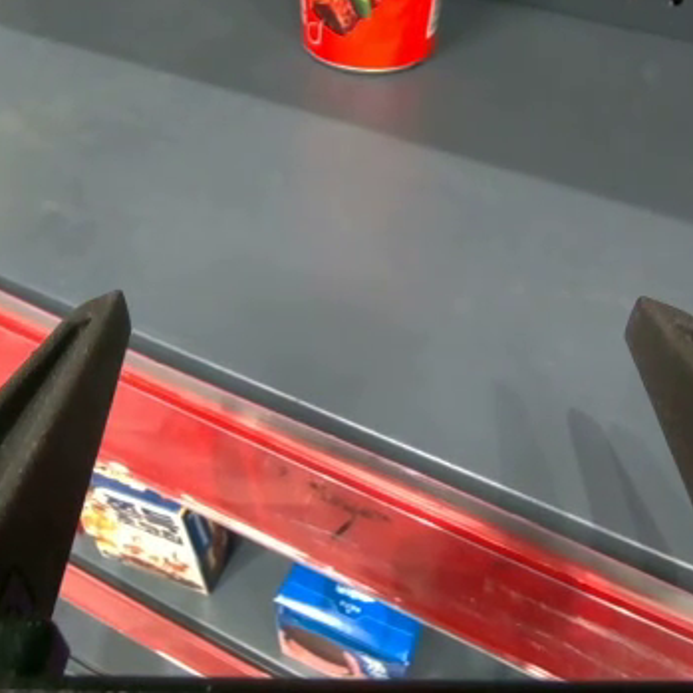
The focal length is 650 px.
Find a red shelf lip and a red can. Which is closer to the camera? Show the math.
Red shelf lip: at (580, 620), depth ≈ 16.0 cm
Red can: at (368, 16), depth ≈ 28.2 cm
Depths: 16.0 < 28.2
Closer to the camera: red shelf lip
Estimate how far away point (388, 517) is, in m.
0.170
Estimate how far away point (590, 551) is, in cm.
15.8
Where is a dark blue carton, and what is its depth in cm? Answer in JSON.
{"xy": [346, 634], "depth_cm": 40.4}
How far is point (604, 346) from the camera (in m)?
0.199
